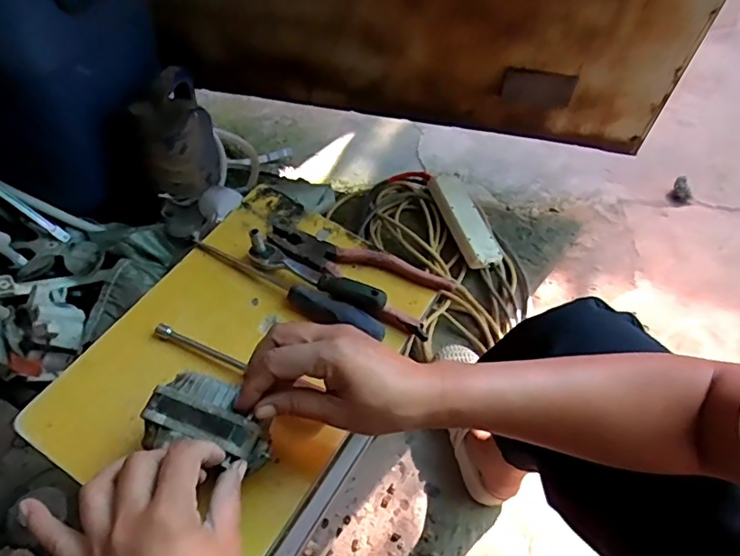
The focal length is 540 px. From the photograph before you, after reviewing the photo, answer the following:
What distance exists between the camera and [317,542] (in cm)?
81.2

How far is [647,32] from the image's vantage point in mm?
938

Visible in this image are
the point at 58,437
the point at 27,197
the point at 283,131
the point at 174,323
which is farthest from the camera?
the point at 283,131

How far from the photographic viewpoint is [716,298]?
3.527 feet

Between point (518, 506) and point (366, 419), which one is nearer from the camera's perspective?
point (366, 419)

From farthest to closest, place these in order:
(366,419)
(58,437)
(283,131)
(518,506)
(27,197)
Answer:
(283,131)
(27,197)
(518,506)
(58,437)
(366,419)

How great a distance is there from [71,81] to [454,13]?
0.613m

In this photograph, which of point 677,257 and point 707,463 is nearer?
point 707,463

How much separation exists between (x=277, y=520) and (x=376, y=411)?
0.138m

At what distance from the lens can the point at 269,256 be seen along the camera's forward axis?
54.1 centimetres

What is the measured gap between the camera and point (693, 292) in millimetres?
1079

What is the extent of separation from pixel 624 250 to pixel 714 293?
0.187m

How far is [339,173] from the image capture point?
128.3 cm

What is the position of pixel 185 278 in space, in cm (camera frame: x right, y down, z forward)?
(-18.3, 0.0, 53.7)

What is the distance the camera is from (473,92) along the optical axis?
1057mm

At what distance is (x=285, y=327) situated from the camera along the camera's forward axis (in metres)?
0.390

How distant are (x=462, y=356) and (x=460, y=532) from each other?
273 millimetres

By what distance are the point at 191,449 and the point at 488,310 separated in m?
0.769

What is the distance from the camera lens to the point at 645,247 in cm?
115.9

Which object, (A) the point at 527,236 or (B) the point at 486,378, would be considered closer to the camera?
(B) the point at 486,378

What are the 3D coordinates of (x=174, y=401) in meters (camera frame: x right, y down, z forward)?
(-0.138, 0.087, 0.384)

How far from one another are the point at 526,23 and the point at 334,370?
2.519 ft

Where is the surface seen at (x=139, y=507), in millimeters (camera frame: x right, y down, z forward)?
(-129, 129, 304)
